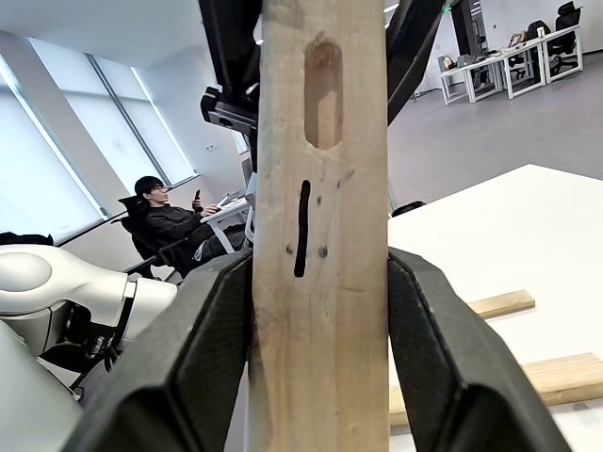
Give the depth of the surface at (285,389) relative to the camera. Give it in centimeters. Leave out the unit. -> 8.0
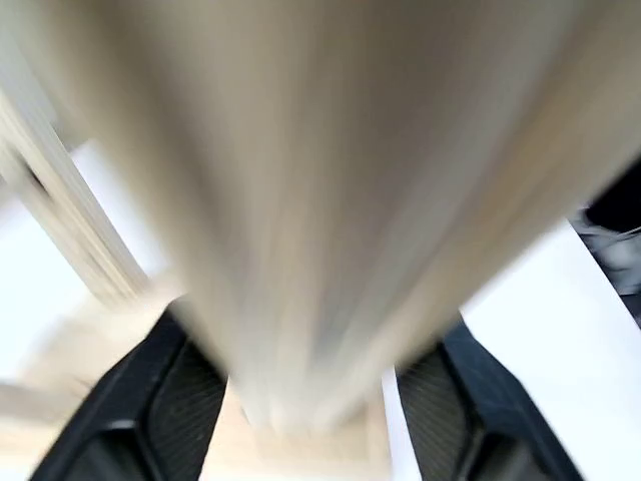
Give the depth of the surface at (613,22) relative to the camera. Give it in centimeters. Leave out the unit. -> 7.3
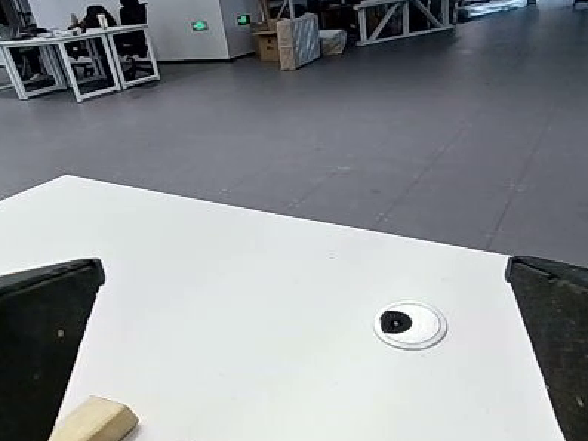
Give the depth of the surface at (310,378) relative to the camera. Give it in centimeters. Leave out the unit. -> 32.7
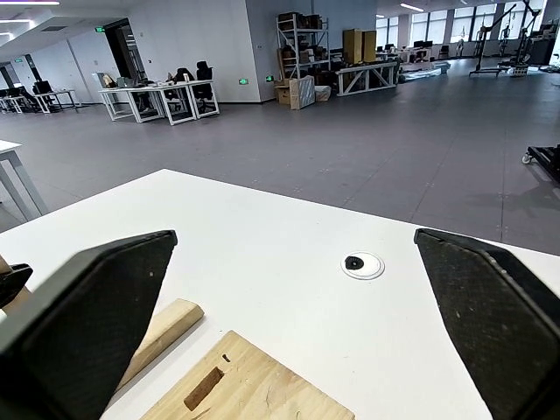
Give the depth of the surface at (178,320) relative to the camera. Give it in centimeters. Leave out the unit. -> 29.5
